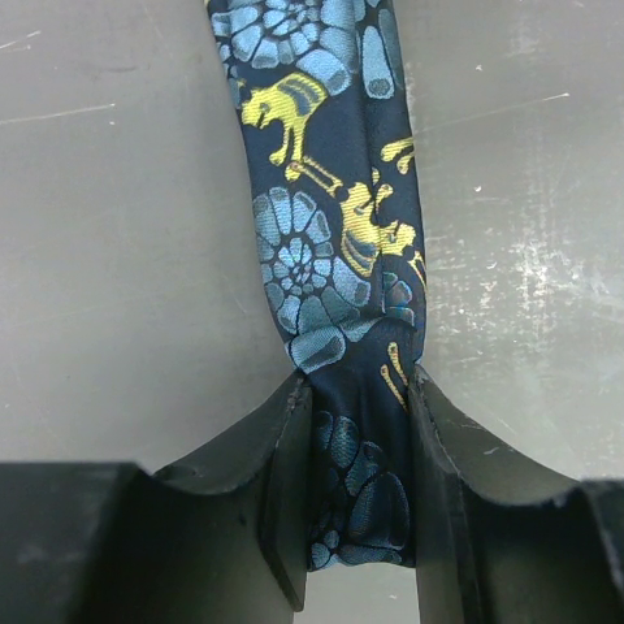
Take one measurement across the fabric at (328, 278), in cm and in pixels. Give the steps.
Real size ≈ 4.5 cm
Edges: (265, 291), (423, 261)
Size in pixels = √((423 - 265)² + (291 - 261)²) = 161 px
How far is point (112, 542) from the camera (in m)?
0.034
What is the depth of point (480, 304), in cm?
14.9
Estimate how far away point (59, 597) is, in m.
0.030
